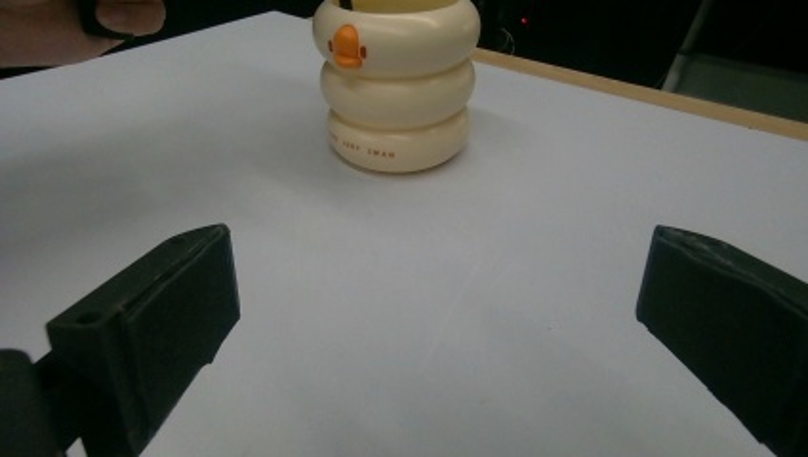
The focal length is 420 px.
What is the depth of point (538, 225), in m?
0.238
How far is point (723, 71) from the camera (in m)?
1.319
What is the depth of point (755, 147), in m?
0.298
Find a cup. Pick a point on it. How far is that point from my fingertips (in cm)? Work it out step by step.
Where the fingertips would meet: at (436, 252), depth ≈ 11.2 cm
Cup: at (397, 44), depth ≈ 21.8 cm
Forward = object depth − fingertip depth = 21.8 − 11.2 = 10.6 cm
Right of the fingertips ≈ -1.2 cm
Down from the fingertips ≈ -10.3 cm
Distance = √(forward² + right² + down²) = √(10.6² + (-1.2)² + (-10.3)²) = 14.8 cm
